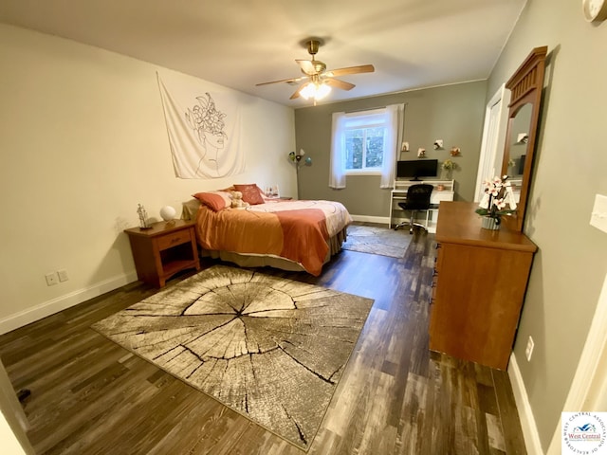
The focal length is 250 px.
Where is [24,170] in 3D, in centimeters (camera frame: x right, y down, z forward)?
(-239, -49, 211)

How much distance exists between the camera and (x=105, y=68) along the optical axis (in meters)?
2.54

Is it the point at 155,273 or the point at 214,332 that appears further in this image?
the point at 155,273

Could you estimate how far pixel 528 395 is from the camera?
4.00 feet

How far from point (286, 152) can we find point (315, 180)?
905 millimetres

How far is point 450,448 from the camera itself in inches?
44.4

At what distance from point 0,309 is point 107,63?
97.5 inches

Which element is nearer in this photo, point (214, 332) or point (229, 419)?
point (229, 419)

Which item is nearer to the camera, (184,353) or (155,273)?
(184,353)

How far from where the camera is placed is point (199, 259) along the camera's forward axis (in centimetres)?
332

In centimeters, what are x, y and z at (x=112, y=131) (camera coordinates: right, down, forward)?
(-203, -102, 262)

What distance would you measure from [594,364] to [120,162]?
12.0 feet

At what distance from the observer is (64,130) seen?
2299mm

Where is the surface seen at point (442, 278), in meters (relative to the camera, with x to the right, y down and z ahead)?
(0.89, 0.33, 1.58)

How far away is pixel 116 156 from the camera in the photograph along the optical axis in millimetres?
2670

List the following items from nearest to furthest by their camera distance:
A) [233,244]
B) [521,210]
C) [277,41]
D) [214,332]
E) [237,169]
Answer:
[521,210] → [214,332] → [277,41] → [233,244] → [237,169]

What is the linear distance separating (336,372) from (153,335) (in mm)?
1463

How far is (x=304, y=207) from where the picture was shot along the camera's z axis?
3.40 meters

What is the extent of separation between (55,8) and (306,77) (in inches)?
82.2

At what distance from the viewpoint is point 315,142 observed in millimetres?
5512

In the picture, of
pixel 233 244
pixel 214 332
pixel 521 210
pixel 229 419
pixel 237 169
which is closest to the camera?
pixel 229 419

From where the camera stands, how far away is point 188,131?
11.0 ft

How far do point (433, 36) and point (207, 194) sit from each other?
3.17m
